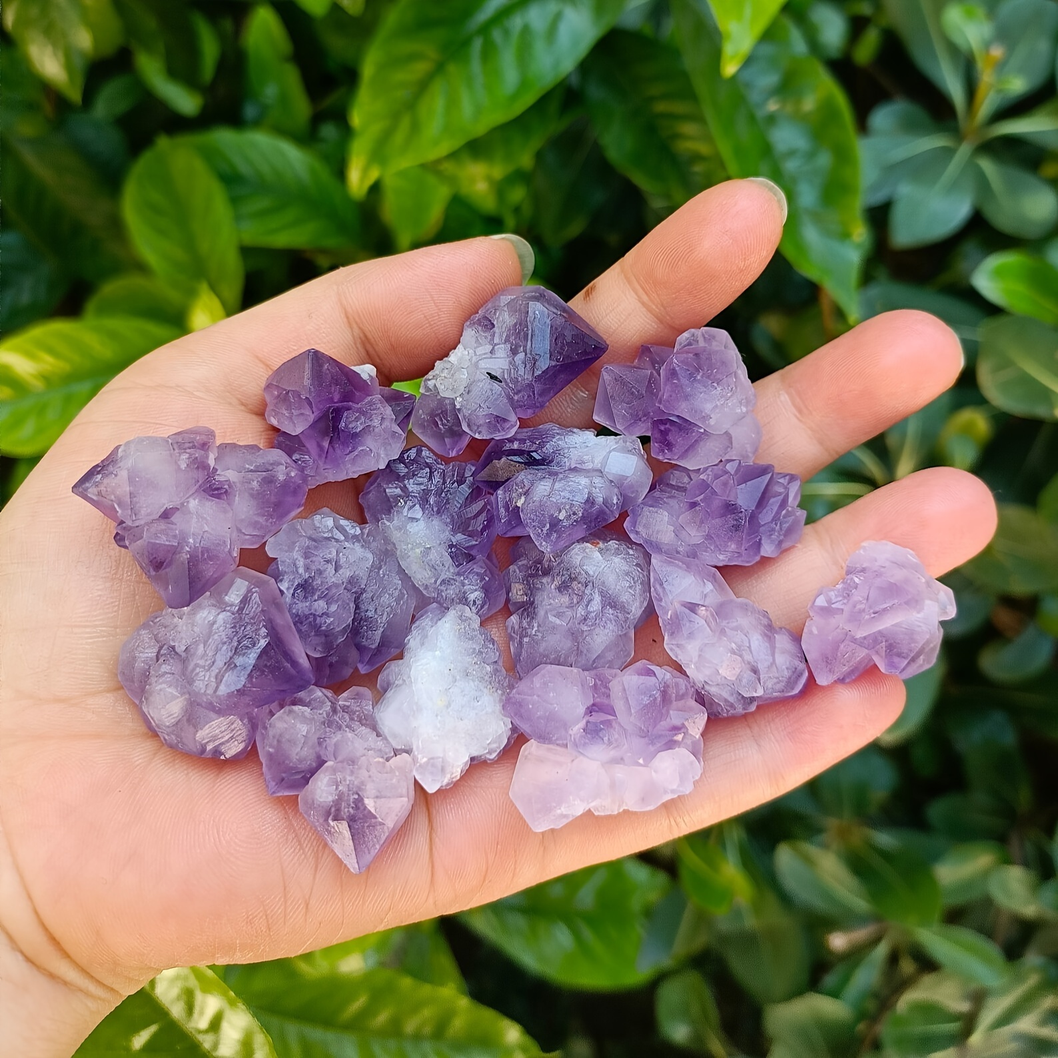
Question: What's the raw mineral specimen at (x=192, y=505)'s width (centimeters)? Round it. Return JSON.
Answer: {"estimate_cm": 3}

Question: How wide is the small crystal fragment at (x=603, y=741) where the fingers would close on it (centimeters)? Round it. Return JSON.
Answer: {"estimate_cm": 2}

